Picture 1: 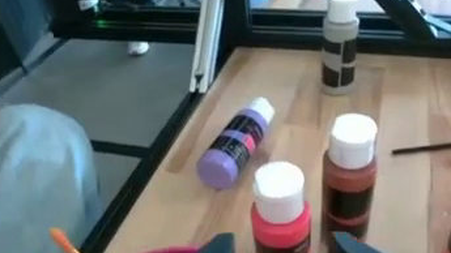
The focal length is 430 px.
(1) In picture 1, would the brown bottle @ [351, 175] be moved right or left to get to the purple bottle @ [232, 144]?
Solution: left
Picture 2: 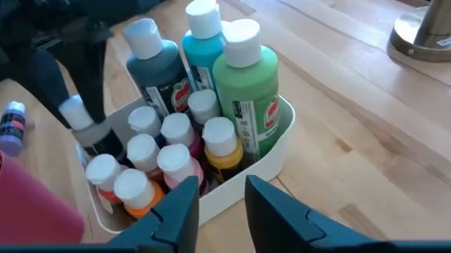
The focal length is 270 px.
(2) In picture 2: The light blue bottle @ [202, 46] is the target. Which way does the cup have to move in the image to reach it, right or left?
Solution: right
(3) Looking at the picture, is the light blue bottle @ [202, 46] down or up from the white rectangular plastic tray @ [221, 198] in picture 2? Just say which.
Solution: up
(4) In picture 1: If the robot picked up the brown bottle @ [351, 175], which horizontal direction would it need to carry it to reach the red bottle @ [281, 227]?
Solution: left
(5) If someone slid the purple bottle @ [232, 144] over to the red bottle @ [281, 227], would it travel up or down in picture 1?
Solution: down
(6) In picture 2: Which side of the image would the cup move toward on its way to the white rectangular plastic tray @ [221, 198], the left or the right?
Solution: right
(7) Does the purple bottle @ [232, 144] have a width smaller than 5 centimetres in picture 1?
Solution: Yes
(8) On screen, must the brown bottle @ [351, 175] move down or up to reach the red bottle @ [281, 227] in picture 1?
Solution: down
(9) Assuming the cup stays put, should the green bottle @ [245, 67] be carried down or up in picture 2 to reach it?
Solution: down
